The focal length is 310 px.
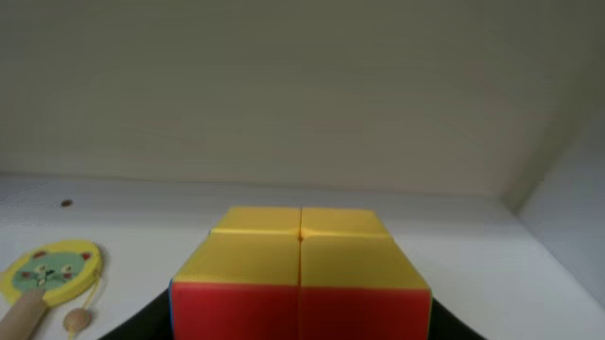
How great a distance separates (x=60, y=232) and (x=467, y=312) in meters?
0.32

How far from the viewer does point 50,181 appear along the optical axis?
292mm

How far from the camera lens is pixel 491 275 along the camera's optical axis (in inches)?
10.33

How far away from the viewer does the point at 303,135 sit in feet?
0.98

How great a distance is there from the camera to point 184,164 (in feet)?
1.00

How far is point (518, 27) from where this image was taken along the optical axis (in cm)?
26.6

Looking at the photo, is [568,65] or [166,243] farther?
[568,65]

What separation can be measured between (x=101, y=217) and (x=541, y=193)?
1.368 ft

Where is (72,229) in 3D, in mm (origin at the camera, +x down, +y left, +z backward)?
(46, 187, -251)

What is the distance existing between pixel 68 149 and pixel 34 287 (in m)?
0.14

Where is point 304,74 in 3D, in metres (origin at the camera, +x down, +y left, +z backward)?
(-0.087, -0.004, -0.272)

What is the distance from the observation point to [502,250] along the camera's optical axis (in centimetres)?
29.0

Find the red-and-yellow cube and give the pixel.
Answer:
(302,282)

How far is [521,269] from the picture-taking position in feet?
0.89

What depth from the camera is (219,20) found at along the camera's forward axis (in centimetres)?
24.6

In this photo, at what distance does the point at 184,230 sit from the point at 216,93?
12.3 cm

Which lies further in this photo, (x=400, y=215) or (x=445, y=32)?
(x=400, y=215)

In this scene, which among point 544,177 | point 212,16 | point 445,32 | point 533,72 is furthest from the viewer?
point 544,177
